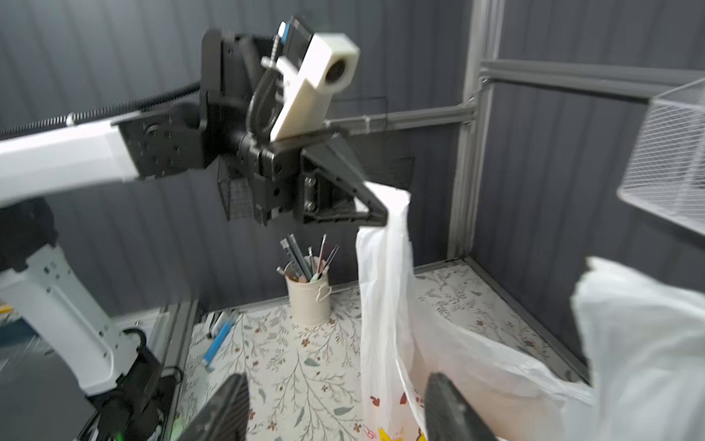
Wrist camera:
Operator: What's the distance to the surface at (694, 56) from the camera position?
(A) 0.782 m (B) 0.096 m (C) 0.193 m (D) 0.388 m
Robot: D
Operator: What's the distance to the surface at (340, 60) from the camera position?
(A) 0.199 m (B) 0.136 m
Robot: A
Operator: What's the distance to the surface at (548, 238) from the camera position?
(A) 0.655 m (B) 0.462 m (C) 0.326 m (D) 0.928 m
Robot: A
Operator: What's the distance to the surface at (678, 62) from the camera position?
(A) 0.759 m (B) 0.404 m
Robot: B
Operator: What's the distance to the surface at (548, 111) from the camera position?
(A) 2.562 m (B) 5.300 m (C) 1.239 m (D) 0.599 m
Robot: D
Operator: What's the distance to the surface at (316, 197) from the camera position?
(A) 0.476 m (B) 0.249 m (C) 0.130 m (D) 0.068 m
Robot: B
